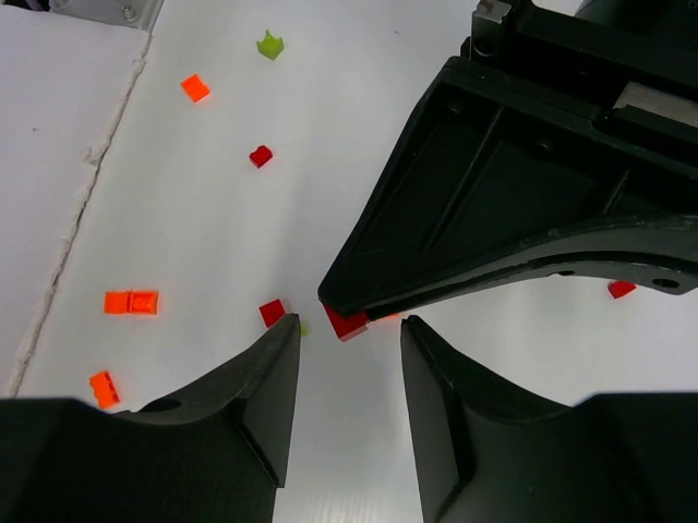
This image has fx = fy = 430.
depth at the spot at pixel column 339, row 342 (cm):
30.6
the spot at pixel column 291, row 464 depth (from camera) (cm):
28.4
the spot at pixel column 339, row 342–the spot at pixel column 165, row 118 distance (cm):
23.0
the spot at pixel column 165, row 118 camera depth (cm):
34.7
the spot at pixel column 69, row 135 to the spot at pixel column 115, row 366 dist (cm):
18.7
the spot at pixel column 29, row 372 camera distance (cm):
29.3
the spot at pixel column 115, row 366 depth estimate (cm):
29.6
